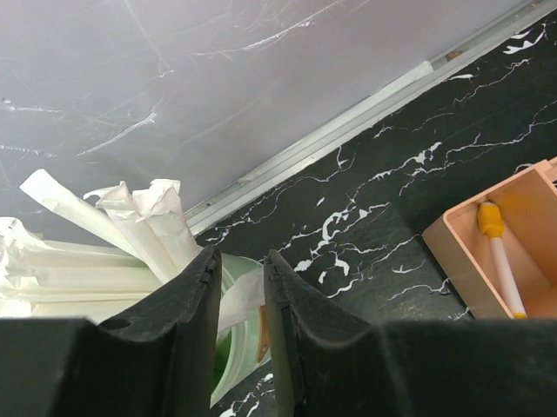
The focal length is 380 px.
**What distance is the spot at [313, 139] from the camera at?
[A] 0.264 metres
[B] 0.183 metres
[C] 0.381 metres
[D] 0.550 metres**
[C] 0.381 metres

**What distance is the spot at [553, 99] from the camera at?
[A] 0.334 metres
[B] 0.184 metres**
[A] 0.334 metres

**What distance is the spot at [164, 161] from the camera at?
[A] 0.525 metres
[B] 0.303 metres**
[B] 0.303 metres

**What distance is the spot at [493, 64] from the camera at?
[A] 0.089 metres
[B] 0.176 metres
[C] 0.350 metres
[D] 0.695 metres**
[C] 0.350 metres

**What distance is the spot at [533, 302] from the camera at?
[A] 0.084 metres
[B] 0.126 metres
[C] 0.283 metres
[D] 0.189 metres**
[C] 0.283 metres

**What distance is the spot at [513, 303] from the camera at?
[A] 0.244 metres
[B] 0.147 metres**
[A] 0.244 metres

